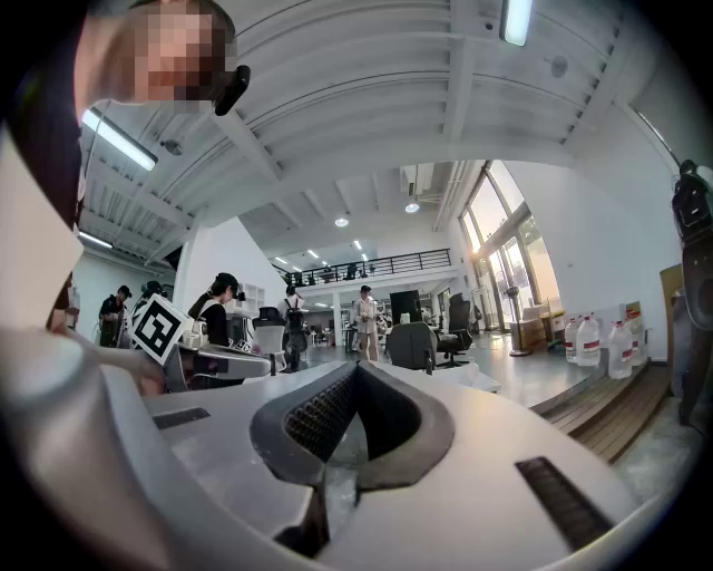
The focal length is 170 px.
- What distance is pixel (x=254, y=189) from the camera at? I need it in feet. Number only.
= 5.7
- How much farther than pixel (x=350, y=124) is pixel (x=458, y=184) from the camera? I need it in feet. Number only.
= 10.8
- what depth is pixel (x=422, y=209) at
I need it in feet. Number only.
= 22.1
